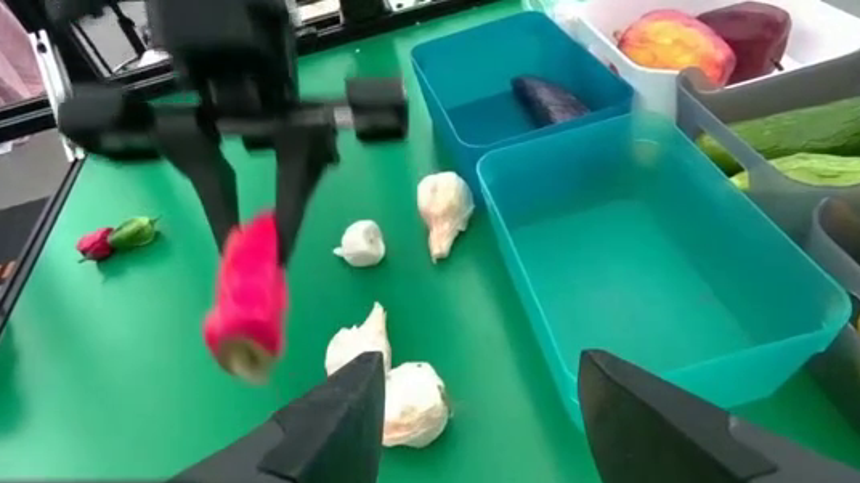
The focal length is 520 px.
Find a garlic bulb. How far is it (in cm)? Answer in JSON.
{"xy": [442, 191], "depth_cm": 37.4}
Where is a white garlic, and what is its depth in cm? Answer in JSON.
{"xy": [360, 249], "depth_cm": 37.5}
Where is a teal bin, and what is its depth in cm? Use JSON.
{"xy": [663, 278], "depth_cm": 32.5}
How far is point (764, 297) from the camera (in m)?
0.270
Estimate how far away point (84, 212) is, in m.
0.523
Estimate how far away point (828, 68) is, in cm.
35.8
